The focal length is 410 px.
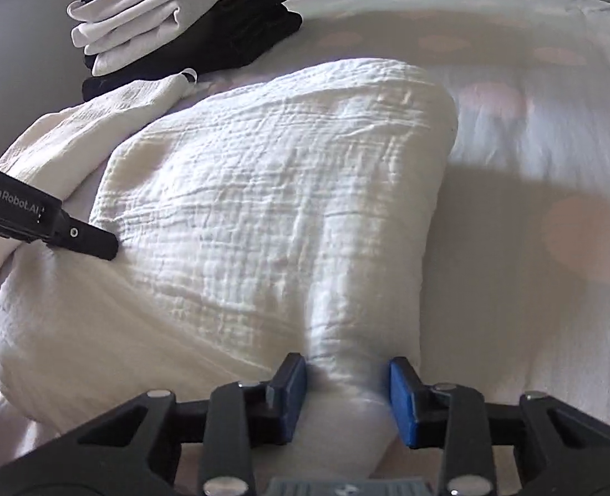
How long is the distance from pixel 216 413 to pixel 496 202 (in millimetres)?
209

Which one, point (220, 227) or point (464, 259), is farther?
point (464, 259)

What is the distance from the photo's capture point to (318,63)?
473mm

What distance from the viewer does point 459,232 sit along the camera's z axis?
0.218 metres

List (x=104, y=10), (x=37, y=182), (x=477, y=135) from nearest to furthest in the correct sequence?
(x=477, y=135) < (x=37, y=182) < (x=104, y=10)

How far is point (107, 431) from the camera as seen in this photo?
0.071 m

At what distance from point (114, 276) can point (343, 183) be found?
115 millimetres

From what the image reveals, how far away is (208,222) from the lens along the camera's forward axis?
183 millimetres

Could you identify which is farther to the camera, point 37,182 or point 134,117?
point 134,117

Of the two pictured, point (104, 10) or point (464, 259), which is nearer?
point (464, 259)

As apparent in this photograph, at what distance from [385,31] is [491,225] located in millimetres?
439

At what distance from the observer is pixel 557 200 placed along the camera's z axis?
8.64 inches

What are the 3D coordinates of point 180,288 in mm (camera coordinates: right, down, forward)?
(-54, 17, 173)

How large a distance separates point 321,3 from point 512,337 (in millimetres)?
899

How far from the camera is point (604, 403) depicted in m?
0.128

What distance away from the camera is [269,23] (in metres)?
0.558

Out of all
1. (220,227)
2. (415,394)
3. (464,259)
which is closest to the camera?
(415,394)

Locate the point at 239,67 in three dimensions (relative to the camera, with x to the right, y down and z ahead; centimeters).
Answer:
(-9.4, -24.8, 53.2)

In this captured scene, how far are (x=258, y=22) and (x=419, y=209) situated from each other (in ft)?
1.659

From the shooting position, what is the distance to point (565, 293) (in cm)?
17.2

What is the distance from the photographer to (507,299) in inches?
7.01

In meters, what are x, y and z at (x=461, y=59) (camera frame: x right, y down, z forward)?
(0.170, -0.215, 0.410)

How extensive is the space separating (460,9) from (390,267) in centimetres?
67.4
